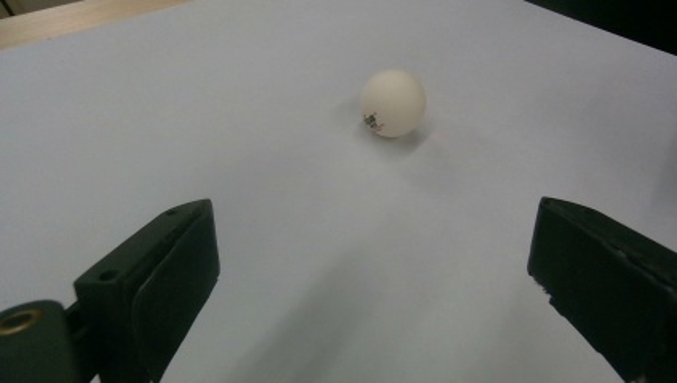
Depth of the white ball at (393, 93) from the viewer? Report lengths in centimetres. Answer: About 19.3 centimetres from the camera.
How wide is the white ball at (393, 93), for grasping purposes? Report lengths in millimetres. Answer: I'd estimate 37 millimetres.
